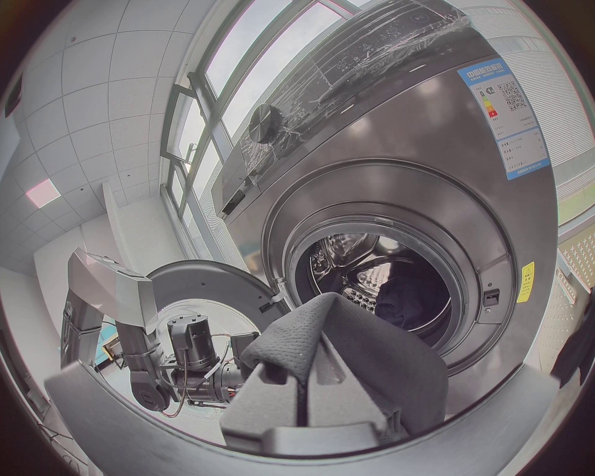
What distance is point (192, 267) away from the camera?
30.5cm

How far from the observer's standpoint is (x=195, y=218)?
2556mm

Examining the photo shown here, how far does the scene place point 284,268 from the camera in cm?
34.3

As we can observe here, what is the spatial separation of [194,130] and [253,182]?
7.690 feet

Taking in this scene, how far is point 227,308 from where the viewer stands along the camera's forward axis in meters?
0.321

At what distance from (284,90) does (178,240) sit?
4090mm

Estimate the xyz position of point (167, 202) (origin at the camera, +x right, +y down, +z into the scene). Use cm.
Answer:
(-305.6, -83.0, 309.7)

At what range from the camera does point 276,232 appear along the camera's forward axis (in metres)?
0.305

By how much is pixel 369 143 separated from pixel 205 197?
262.3 centimetres

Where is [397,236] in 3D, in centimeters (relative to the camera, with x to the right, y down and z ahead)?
(11.6, -0.1, 16.8)

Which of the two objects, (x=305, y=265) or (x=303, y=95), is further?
(x=305, y=265)

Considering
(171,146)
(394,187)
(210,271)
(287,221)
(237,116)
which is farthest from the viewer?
(171,146)

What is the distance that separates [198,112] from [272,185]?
224.6 centimetres

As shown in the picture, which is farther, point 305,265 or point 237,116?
point 237,116

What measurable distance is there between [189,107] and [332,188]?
269.6 centimetres

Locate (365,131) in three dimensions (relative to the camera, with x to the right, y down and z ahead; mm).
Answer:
(71, -111, 141)

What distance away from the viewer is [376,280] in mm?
521

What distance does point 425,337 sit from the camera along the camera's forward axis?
22.9 centimetres

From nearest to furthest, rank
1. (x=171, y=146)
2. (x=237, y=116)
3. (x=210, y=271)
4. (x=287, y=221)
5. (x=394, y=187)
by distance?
(x=394, y=187), (x=287, y=221), (x=210, y=271), (x=237, y=116), (x=171, y=146)

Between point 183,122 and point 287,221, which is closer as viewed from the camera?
point 287,221

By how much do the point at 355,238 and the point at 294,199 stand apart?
345 mm

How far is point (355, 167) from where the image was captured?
0.555 feet

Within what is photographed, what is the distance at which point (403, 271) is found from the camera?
43.3 centimetres
